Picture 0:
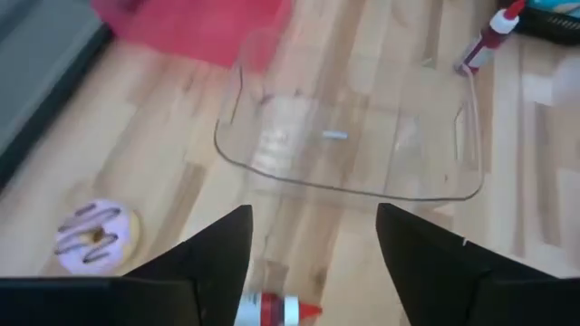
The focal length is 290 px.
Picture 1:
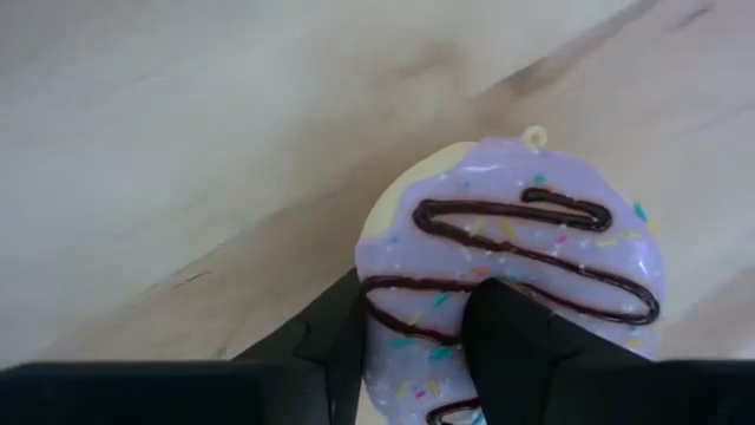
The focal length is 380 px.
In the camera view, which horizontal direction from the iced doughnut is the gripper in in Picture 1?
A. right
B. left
B
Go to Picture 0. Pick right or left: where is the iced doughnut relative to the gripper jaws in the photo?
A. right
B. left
B
